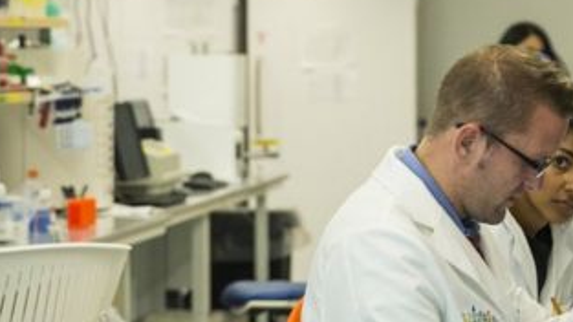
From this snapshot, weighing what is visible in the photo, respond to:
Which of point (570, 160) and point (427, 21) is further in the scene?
point (427, 21)

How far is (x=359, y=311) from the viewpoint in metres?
2.34

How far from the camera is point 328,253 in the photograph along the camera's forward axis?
2.46 meters

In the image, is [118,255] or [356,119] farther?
[356,119]

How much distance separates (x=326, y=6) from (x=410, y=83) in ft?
1.93

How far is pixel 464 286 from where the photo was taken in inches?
100

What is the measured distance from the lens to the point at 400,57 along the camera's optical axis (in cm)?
826

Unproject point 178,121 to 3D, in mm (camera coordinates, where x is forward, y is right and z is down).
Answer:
(7008, -462, -168)

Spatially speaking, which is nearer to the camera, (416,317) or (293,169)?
(416,317)

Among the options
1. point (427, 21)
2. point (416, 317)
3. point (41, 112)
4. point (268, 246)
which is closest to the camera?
point (416, 317)

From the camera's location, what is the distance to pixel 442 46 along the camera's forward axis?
8789 mm

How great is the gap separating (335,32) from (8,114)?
305 centimetres

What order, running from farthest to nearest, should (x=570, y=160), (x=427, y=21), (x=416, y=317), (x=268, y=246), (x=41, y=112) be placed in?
1. (x=427, y=21)
2. (x=268, y=246)
3. (x=41, y=112)
4. (x=570, y=160)
5. (x=416, y=317)

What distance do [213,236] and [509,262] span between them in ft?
14.5

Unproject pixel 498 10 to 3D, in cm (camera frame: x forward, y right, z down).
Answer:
(876, 115, -82)

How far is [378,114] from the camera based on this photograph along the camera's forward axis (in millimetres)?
8286

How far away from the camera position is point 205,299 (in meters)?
6.22

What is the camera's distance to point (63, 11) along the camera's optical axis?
5908 millimetres

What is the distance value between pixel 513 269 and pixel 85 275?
1.14m

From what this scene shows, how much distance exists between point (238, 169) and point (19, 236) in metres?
2.14

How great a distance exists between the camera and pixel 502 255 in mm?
2899

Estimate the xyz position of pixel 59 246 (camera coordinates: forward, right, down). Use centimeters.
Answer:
(370, -51, 19)

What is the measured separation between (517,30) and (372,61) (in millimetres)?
1348
